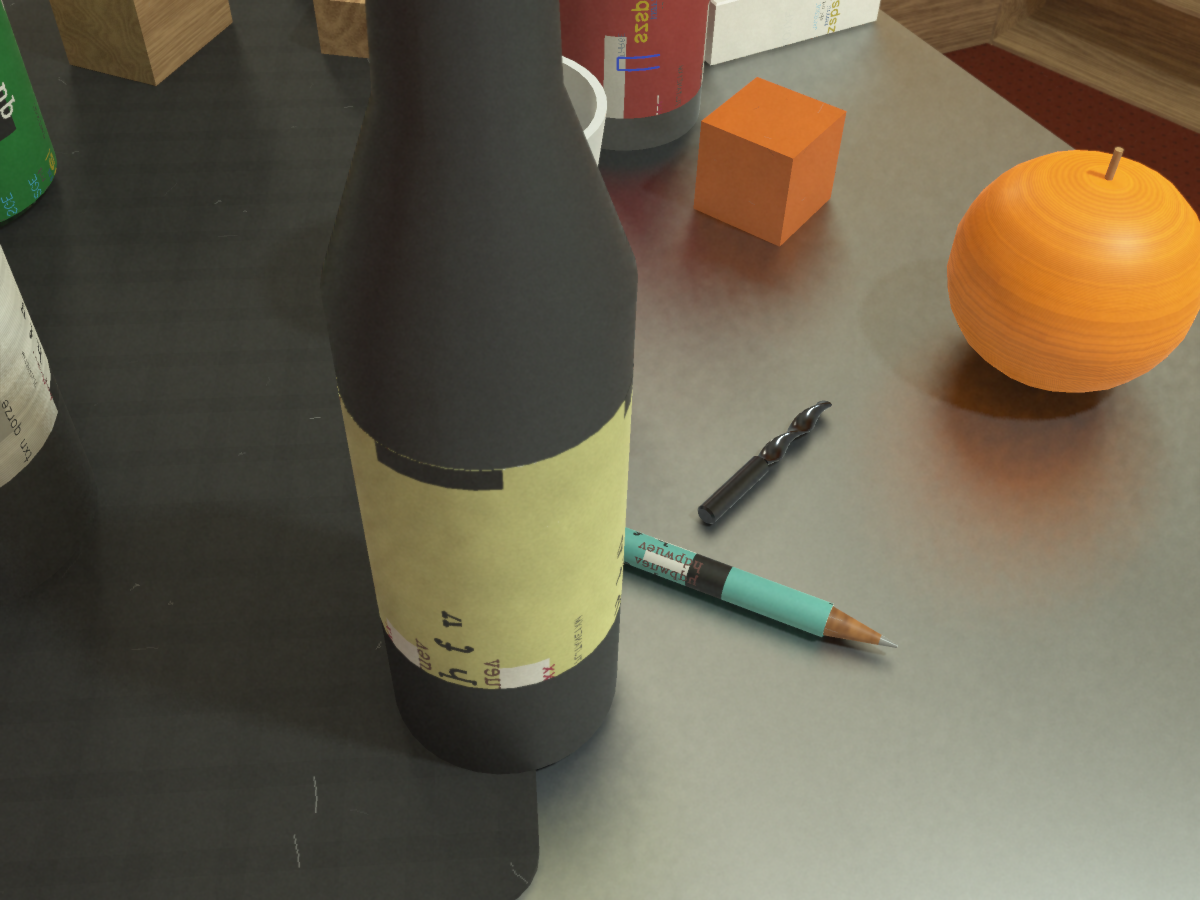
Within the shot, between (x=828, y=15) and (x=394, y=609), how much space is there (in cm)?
40.2

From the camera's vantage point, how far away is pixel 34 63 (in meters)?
0.547

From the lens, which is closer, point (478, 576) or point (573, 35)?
point (478, 576)

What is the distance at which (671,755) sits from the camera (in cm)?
32.7

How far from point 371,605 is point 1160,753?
0.216m

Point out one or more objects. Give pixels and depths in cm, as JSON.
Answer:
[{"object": "pen", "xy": [745, 589], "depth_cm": 35.3}]

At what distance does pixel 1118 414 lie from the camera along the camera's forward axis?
41.6 cm

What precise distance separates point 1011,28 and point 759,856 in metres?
1.978

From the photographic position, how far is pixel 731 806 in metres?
0.318

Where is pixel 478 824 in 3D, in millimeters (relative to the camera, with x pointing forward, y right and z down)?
(311, -30, 92)

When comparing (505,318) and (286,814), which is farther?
(286,814)

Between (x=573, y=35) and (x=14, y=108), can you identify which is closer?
(x=14, y=108)

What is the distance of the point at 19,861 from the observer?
0.990ft

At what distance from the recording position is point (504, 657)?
282 millimetres

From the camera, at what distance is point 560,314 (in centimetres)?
21.9

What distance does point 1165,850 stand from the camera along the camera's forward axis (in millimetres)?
312

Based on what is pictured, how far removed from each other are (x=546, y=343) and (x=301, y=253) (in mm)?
267

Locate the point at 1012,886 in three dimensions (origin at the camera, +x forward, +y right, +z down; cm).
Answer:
(30.5, 10.0, 10.6)
